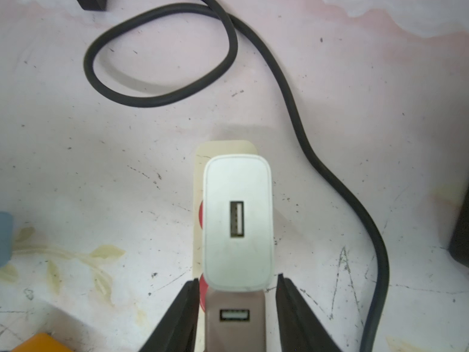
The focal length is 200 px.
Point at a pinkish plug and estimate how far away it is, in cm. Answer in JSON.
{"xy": [235, 336], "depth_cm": 8.1}
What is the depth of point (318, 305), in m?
0.15
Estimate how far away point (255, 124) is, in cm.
17.2
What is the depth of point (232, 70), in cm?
17.9
